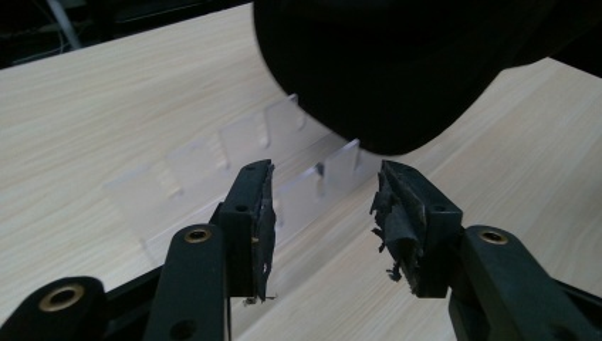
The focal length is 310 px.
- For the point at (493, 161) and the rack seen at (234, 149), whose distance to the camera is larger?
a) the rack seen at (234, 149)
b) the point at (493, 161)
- b)
